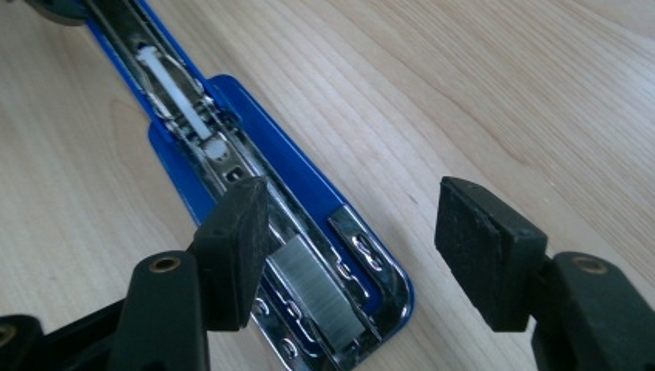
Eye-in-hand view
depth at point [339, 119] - 15 centimetres.
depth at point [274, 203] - 14 centimetres.
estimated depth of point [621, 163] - 14 centimetres.
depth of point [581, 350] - 5 centimetres.
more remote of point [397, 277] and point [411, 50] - Point [411, 50].
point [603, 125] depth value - 15 centimetres.
